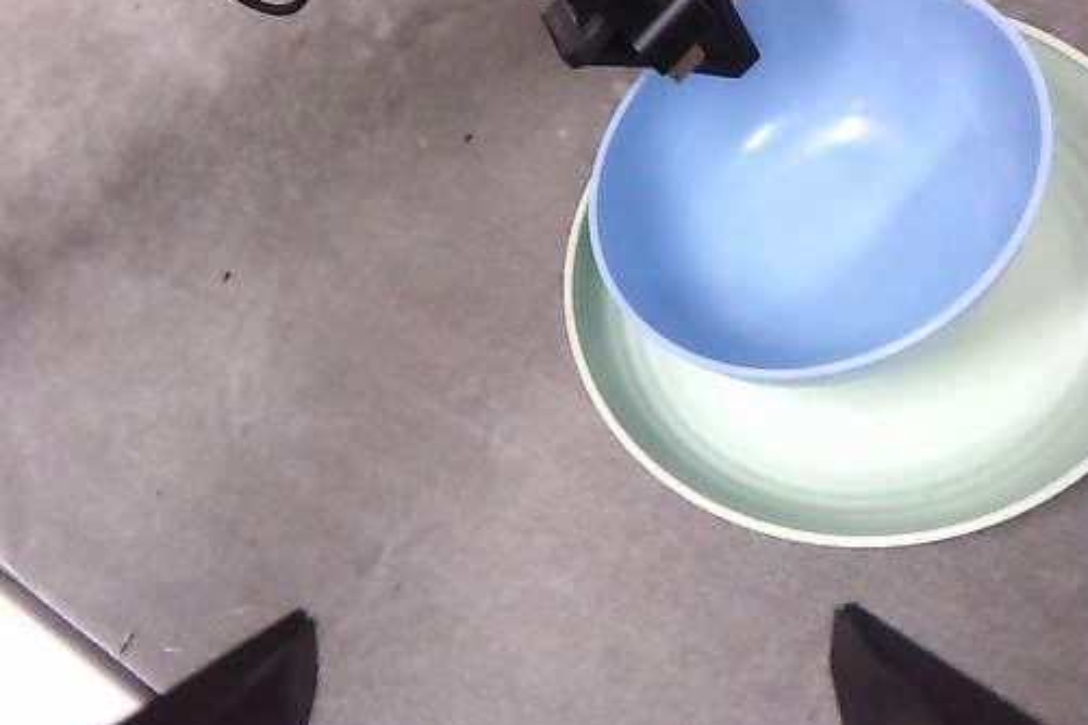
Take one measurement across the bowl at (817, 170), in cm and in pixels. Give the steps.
True size ≈ 13.7 cm
Edges: (642, 322), (1011, 27)
Size in the image = sqrt((1011 - 642)^2 + (322 - 27)^2) = 472 px
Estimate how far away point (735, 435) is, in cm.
34.1
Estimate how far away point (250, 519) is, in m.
0.386
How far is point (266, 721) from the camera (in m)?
0.105
